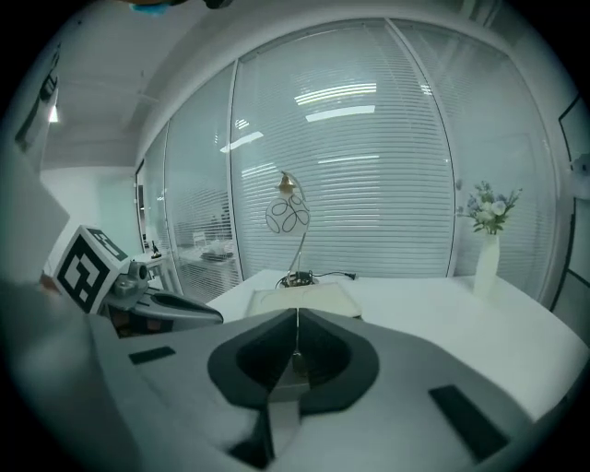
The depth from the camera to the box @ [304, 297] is 0.328 meters.
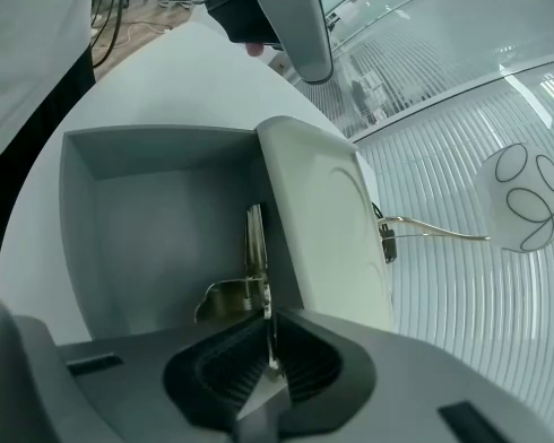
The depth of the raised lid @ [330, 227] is 0.134 meters.
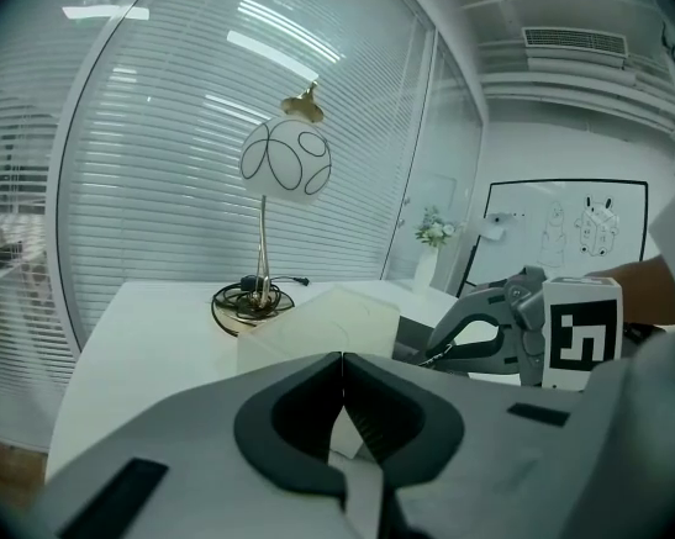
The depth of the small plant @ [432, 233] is 0.650 meters.
